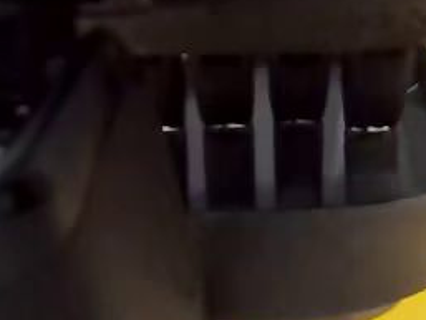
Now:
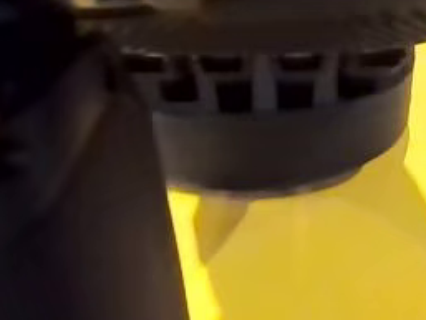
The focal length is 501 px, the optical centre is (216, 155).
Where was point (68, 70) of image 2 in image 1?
on the gripper
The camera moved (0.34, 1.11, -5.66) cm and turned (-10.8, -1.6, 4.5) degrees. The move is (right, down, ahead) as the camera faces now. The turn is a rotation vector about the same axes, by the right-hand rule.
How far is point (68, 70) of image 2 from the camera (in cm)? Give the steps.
Same point in image 1: it moves with the camera, so can't triangulate
Estimated depth ≈ 5.2 cm
